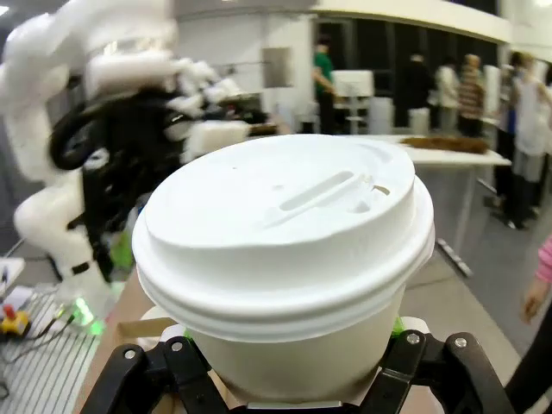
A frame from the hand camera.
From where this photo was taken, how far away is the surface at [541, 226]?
2.44 m.
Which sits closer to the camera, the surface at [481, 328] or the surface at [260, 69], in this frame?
The surface at [481, 328].
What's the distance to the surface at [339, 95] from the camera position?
4.41 m.
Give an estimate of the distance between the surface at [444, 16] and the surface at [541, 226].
4.77 m.
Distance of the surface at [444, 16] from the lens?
4.78 m.
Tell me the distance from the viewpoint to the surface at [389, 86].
5.62 m.
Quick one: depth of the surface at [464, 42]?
5.07 m.
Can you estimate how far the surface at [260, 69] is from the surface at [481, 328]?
5.42 m.
